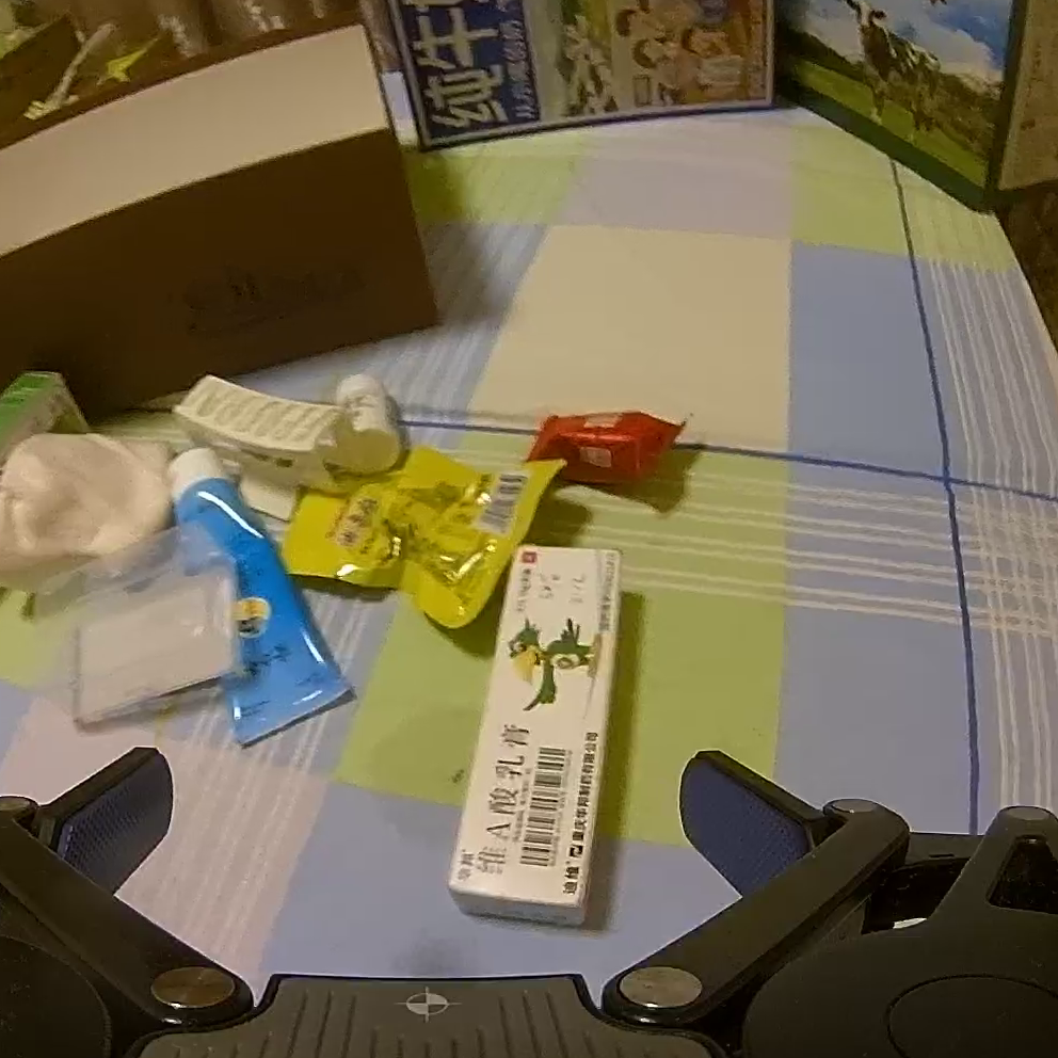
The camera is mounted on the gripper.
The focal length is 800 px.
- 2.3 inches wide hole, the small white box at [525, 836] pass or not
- Yes.
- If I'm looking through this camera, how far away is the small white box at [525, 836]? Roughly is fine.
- 9 inches.
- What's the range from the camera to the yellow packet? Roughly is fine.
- 12 inches.
